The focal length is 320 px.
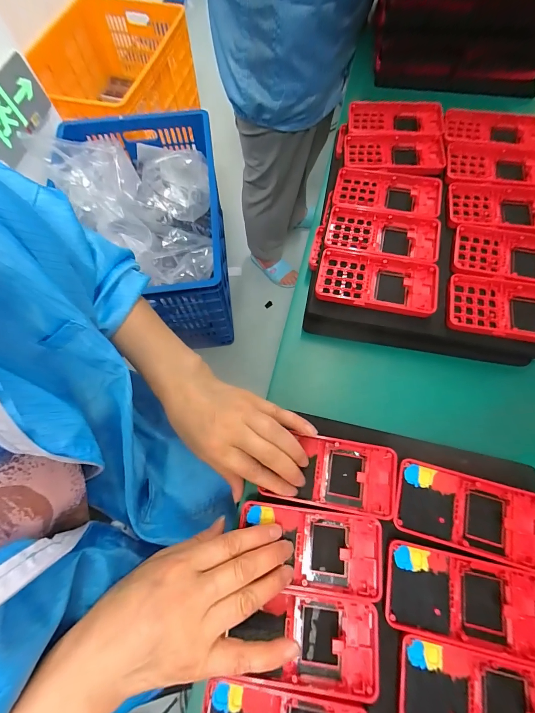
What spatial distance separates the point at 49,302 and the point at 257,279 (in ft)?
3.673

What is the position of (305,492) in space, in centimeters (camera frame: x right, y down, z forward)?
(3.4, 12.5, 29.1)

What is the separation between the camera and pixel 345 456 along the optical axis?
0.309 metres

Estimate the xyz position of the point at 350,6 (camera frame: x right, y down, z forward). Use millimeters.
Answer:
(140, -588, 534)

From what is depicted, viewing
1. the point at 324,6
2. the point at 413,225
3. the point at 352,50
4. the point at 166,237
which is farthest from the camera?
the point at 166,237

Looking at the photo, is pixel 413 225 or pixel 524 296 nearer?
pixel 524 296

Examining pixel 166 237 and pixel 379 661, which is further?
pixel 166 237

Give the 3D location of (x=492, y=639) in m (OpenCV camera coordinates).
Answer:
(0.179, 0.225, 0.252)

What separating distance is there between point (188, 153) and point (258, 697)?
1.284 meters

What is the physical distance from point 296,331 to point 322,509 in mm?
187

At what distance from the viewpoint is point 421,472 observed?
294 millimetres

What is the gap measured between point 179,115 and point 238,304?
65.6 cm

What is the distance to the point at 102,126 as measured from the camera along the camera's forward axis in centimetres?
105.1

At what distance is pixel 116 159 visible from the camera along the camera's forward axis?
102.5 cm

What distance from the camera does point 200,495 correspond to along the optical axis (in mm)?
355

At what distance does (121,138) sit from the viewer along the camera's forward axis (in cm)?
108.4

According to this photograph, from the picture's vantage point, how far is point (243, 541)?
0.256 m

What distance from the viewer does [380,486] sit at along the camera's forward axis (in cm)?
29.5

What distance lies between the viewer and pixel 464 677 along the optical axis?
0.241 m

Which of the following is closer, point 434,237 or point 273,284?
point 434,237

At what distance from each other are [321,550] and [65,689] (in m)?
0.201

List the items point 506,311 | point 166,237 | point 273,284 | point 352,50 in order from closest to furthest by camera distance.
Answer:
1. point 506,311
2. point 352,50
3. point 166,237
4. point 273,284

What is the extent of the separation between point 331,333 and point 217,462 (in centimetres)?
19.0
